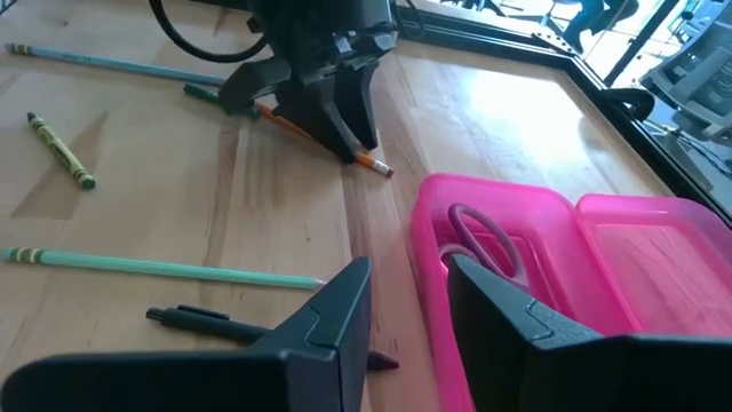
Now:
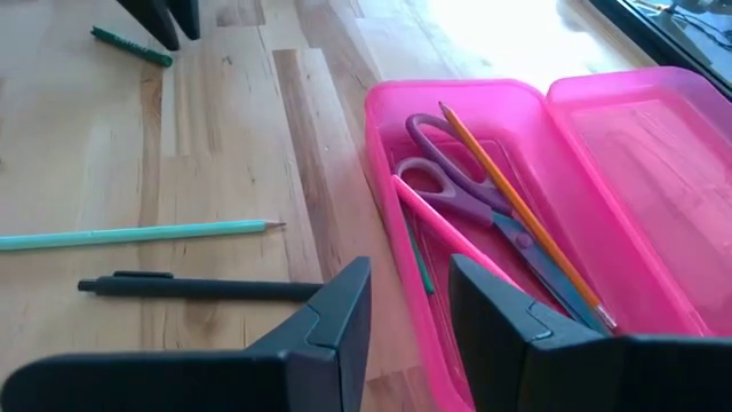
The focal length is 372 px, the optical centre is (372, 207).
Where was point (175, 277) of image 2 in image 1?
[231, 319]
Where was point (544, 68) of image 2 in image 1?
[571, 178]
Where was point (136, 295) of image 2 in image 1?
[194, 331]
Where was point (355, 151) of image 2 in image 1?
[400, 228]
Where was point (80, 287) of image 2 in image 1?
[148, 315]
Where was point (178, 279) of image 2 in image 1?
[233, 322]
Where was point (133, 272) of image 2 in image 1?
[194, 309]
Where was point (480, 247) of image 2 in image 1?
hidden
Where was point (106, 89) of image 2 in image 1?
[191, 136]
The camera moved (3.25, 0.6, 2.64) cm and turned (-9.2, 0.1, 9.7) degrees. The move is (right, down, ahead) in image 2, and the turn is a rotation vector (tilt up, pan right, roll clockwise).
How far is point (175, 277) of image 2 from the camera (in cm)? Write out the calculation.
Same point in image 1: (231, 319)
Lens distortion: small
With the camera's turn undone = (231, 319) rotated by (9.2, -0.1, -9.7) degrees = (251, 278)
Shift in x = 251 - 175 = 76 px
Pixels from centre = 251 - 372 = -121 px
Depth = (focal length · move right - pixels from centre · move ahead) / shift = (372 · 3.25 - (-121) · 2.64) / 76 = (1209 - (-319.44)) / 76 = 1528.44 / 76 = 20.1 cm
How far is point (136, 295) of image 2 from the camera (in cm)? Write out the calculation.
Same point in image 1: (194, 331)
Lens distortion: small
With the camera's turn undone = (194, 331) rotated by (9.2, -0.1, -9.7) degrees = (219, 294)
Shift in x = 219 - 136 = 83 px
Pixels from centre = 219 - 372 = -153 px
Depth = (focal length · move right - pixels from centre · move ahead) / shift = (372 · 3.25 - (-153) · 2.64) / 83 = (1209 - (-403.92)) / 83 = 1612.92 / 83 = 19.4 cm
